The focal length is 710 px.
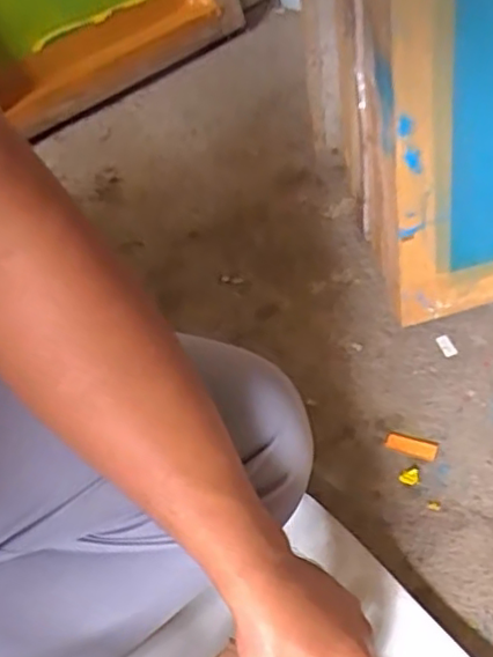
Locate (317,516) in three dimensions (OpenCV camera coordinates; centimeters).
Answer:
(5.9, 15.5, 56.1)

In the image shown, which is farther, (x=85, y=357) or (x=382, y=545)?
(x=382, y=545)

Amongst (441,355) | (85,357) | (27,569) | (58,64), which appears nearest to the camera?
(85,357)

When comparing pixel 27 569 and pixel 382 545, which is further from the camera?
pixel 382 545

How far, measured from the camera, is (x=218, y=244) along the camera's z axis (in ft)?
2.571

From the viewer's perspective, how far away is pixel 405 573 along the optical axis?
1.768 feet

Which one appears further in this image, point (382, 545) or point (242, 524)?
point (382, 545)

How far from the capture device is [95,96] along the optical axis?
0.907m

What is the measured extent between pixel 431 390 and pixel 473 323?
0.088 m

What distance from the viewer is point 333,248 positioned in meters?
0.754

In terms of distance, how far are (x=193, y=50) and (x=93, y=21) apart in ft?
0.416

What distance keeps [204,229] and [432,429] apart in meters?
0.342

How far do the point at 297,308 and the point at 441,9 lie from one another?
11.57 inches

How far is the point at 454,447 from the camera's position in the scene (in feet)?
1.997

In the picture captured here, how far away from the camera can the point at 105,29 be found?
89.6 cm

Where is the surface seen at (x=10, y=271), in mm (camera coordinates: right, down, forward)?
(-111, -25, 362)

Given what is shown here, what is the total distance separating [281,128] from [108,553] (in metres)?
0.564

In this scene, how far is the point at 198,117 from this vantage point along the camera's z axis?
0.925 m

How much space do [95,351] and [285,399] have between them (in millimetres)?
156

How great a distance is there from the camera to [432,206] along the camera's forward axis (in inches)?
24.04

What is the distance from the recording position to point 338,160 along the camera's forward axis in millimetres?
804

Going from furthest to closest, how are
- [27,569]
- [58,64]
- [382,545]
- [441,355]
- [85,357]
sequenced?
[58,64] → [441,355] → [382,545] → [27,569] → [85,357]

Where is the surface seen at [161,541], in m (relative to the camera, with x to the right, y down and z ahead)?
(-0.055, 0.142, 0.460)
